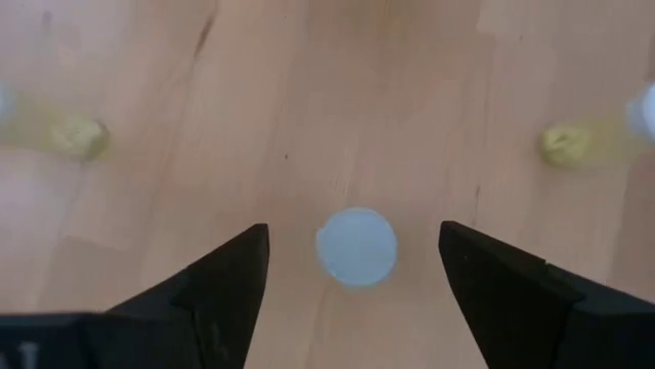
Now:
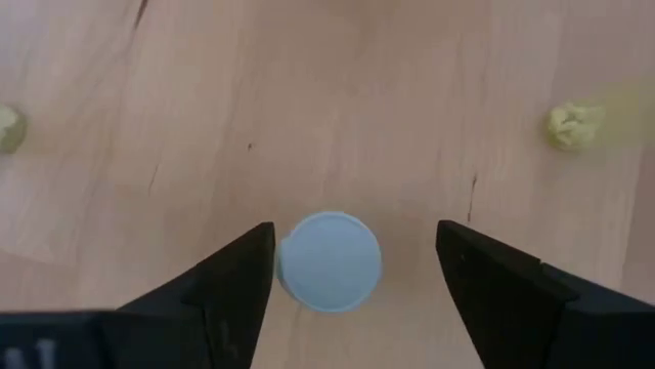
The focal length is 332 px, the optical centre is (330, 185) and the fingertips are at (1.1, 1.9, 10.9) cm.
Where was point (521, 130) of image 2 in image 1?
[519, 149]
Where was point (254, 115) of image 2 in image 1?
[291, 130]
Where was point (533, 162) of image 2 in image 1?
[531, 176]
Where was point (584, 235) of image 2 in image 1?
[576, 238]
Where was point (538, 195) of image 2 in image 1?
[535, 204]
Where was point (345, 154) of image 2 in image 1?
[367, 163]
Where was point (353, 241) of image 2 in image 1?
[372, 234]
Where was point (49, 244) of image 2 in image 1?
[118, 234]
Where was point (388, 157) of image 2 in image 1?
[404, 166]
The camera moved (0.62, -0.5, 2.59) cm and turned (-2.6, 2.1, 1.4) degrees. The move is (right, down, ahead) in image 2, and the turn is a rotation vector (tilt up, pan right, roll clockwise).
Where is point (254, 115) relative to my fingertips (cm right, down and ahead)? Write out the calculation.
Match in image 1: (291, 130)
Lens distortion: small
With the camera's turn undone = (291, 130) rotated by (2.6, -2.1, -1.4) degrees = (277, 115)
Disparity in x = 277 - 254 = 23 px
Pixels from centre = 277 - 330 = -53 px
Depth = (focal length × move right - pixels from centre × move ahead) / disparity = (332 × 0.62 - (-53) × 2.59) / 23 = (205.84 - (-137.27)) / 23 = 343.11 / 23 = 14.9 cm
Right of the camera = (x - centre x) × depth / focal length = (254 - 330) × 14.9 / 332 = -3.4 cm
Down from the camera = (y - centre y) × depth / focal length = (115 - 185) × 14.9 / 332 = -3.1 cm
From the fingertips = (right, down, depth) - fingertips = (-3.4, -3.1, 14.9) - (1.1, 1.9, 10.9) = (-4.5, -5.0, 4.0) cm
Is that point where the fingertips would close? no
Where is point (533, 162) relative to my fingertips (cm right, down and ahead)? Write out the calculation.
Match in image 1: (531, 176)
Lens distortion: small
With the camera's turn undone = (531, 176) rotated by (2.6, -2.1, -1.4) degrees = (515, 157)
Disparity in x = 515 - 533 = -18 px
Pixels from centre = 515 - 330 = 185 px
Depth = (focal length × move right - pixels from centre × move ahead) / disparity = (332 × 0.62 - 185 × 2.59) / (-18) = (205.84 - 479.15) / (-18) = -273.31 / (-18) = 15.2 cm
Right of the camera = (x - centre x) × depth / focal length = (533 - 330) × 15.2 / 332 = 9.3 cm
Down from the camera = (y - centre y) × depth / focal length = (162 - 185) × 15.2 / 332 = -1.1 cm
From the fingertips = (right, down, depth) - fingertips = (9.3, -1.1, 15.2) - (1.1, 1.9, 10.9) = (8.2, -3.0, 4.3) cm
Is that point where the fingertips would close? no
